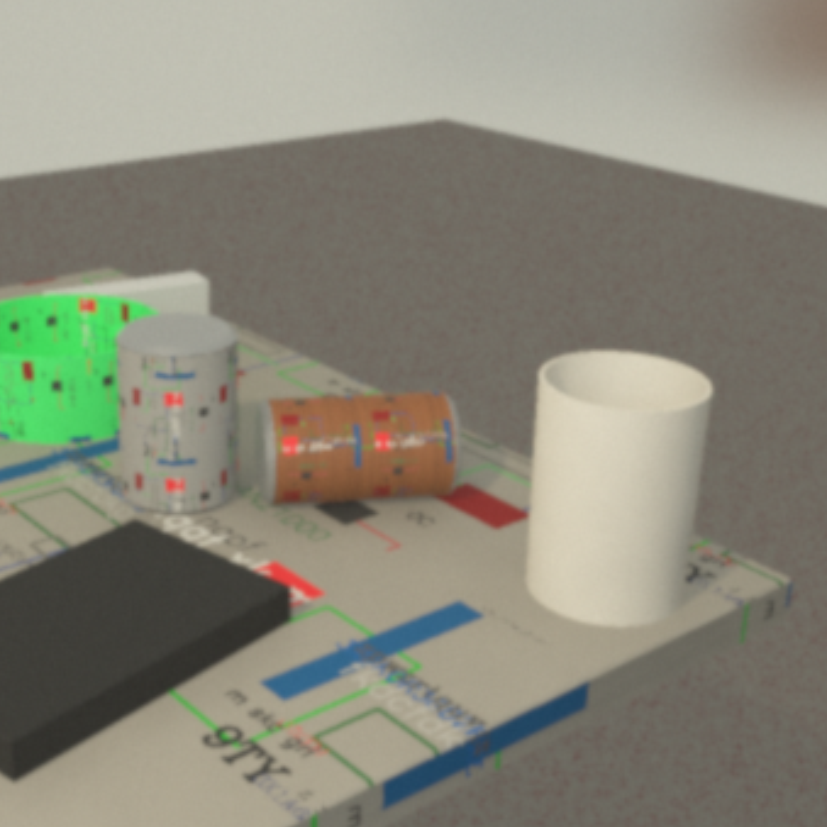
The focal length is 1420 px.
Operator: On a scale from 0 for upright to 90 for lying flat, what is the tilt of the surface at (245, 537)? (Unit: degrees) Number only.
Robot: 90
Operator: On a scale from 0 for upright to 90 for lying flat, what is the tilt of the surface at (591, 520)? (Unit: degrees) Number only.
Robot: 1
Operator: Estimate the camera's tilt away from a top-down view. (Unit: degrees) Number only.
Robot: 68
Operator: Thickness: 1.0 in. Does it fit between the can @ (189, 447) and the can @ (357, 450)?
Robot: No
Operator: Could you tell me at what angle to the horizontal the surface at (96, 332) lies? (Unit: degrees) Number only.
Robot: 87
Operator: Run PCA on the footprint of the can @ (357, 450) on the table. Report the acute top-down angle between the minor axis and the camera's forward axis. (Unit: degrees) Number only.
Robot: 13
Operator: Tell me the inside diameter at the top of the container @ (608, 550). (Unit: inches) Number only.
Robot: 3.4
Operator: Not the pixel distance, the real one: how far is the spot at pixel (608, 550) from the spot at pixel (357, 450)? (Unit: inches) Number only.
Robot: 7.1
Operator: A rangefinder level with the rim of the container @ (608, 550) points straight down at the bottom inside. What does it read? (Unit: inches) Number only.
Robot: 4.8
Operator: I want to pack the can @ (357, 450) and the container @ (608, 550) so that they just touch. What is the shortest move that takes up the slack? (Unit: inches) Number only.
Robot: 3.0
